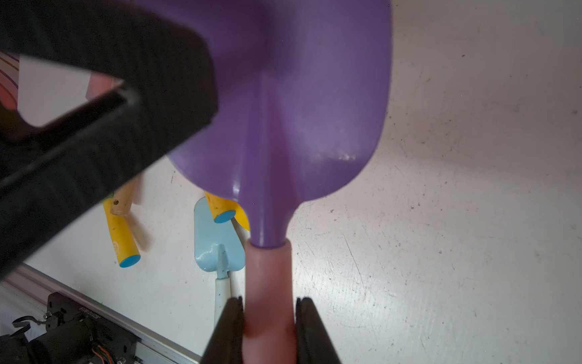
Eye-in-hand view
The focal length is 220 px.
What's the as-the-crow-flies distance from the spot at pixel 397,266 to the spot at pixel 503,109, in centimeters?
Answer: 16
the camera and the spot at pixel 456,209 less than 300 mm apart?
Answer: yes
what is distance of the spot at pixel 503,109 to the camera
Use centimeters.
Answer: 21
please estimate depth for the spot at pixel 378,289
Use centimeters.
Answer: 24
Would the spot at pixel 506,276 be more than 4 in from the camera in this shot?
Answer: yes
